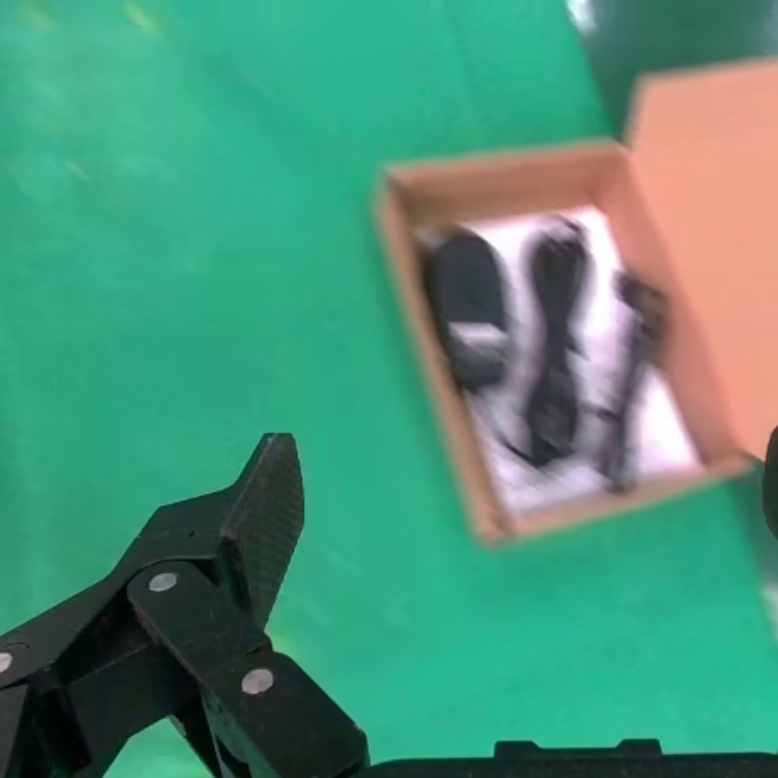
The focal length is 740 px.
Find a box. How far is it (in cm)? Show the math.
Pixel: (751, 188)
Edge pixels: (632, 113), (748, 464)
Span in pixels = √((748 − 632)² + (464 − 113)²) = 370 px
True span ≈ 26.3 cm
Depth = focal length × true span / span in pixels = 740 × 26.3 / 370 = 52.6 cm
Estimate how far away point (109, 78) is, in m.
0.47
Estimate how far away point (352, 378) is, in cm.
46.6
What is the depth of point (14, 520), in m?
0.39
